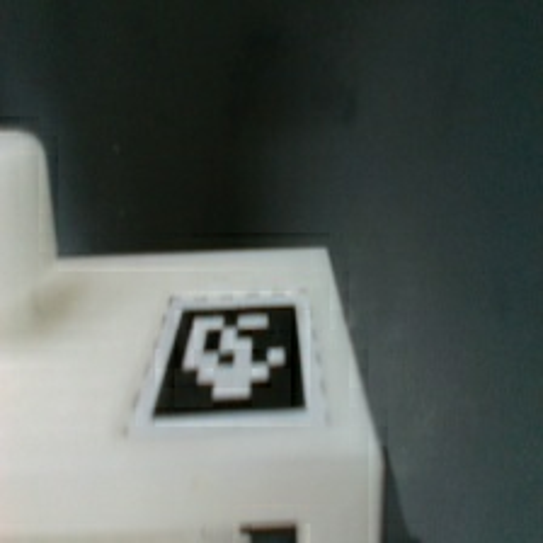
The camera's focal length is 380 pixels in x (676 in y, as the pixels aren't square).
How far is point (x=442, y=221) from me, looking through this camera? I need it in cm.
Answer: 13.2cm
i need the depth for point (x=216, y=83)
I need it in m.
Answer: 0.121m
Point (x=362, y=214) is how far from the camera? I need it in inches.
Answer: 5.1in
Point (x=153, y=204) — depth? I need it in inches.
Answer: 5.1in
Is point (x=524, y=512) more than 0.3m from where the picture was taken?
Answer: No
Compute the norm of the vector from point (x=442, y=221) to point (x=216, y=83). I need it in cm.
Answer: 8.0cm
